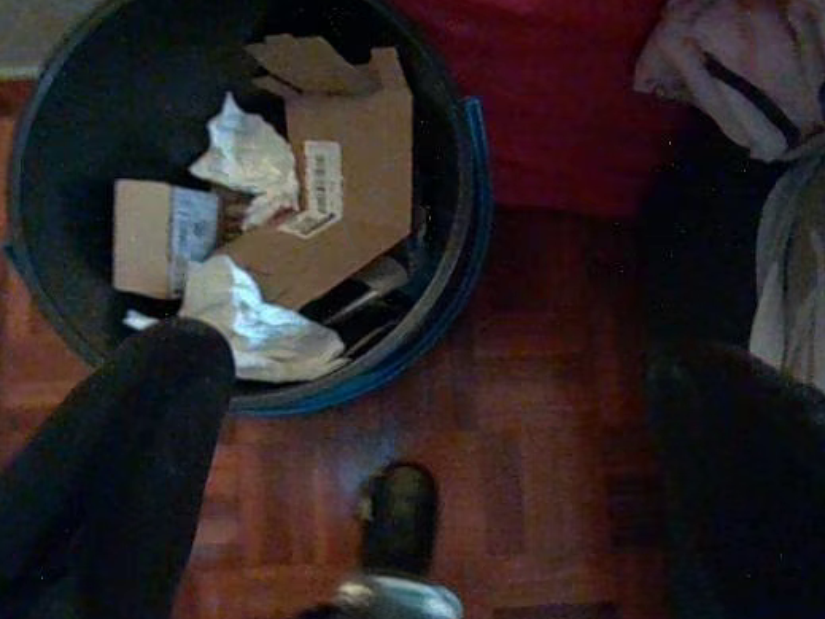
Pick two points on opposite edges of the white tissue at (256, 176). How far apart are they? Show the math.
True span ≈ 9.7 cm
Endpoints: (208, 124), (287, 209)
Span in the image = √((287 − 208)² + (209 − 124)²) = 116 px
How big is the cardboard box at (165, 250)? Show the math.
True span ≈ 8.2 cm
Endpoints: (164, 298), (167, 185)
Span in the image = √((167 − 164)² + (298 − 185)²) = 113 px
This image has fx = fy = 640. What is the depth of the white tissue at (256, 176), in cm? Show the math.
Distance = focal length × true span / span in the image = 640 × 9.7 / 116 = 53.5 cm
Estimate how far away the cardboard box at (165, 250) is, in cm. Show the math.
Distance = focal length × true span / span in the image = 640 × 8.2 / 113 = 46.4 cm
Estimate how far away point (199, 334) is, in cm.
9.4
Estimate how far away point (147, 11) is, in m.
0.418
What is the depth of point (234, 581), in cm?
63.6
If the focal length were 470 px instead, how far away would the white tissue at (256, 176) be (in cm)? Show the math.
Distance = focal length × true span / span in the image = 470 × 9.7 / 116 = 39.3 cm
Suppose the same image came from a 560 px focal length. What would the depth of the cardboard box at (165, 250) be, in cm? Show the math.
Distance = focal length × true span / span in the image = 560 × 8.2 / 113 = 40.6 cm
